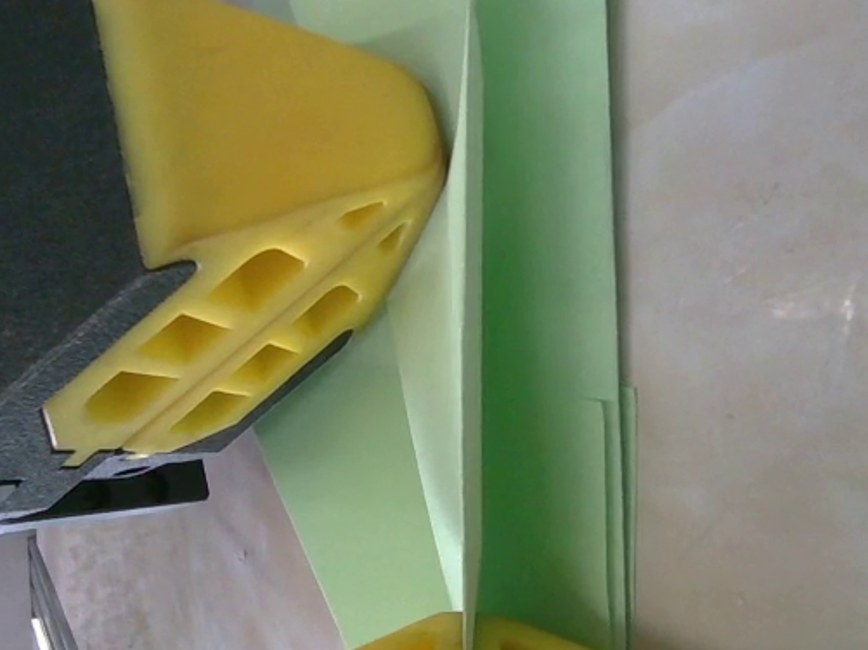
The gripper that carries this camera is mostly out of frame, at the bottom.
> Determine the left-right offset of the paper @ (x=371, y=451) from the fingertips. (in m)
0.018 m left
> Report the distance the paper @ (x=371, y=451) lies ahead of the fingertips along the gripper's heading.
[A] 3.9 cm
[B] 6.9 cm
A
